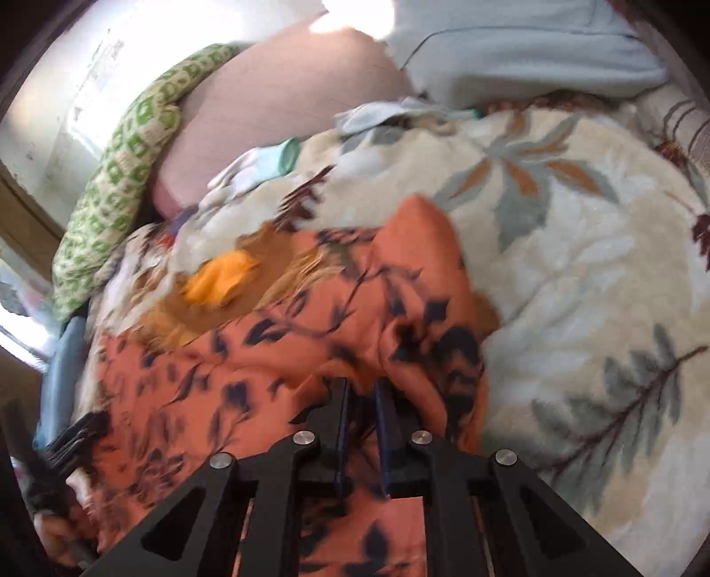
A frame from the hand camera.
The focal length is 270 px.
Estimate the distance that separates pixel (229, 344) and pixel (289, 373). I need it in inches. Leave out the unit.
2.3
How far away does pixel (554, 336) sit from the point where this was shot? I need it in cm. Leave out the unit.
10.3
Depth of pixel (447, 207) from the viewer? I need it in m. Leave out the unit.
0.165
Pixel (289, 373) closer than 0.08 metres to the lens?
no
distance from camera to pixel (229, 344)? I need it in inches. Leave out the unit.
6.4
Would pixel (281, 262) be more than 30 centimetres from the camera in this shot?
no
